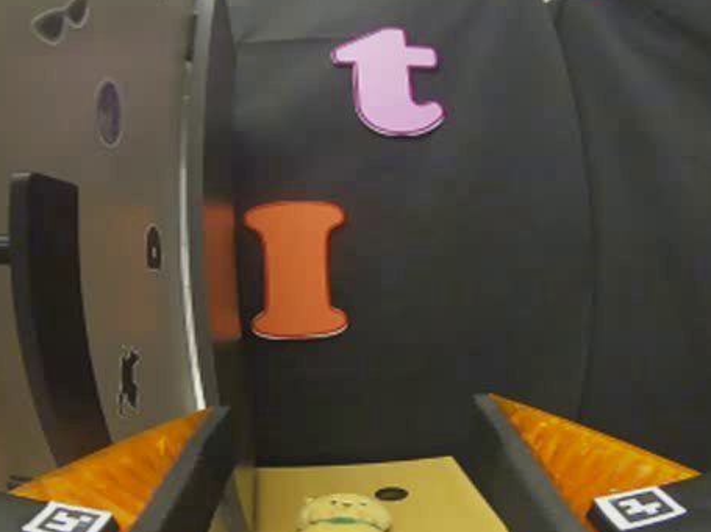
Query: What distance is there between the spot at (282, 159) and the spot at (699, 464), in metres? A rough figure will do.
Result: 1.02 m.
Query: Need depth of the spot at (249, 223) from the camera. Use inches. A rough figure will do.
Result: 36 in.
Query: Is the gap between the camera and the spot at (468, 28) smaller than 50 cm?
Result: No.
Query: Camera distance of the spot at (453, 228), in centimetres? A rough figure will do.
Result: 96 cm.
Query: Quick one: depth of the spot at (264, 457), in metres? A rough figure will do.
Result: 0.96 m.
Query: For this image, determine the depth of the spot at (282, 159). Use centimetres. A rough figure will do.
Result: 93 cm.
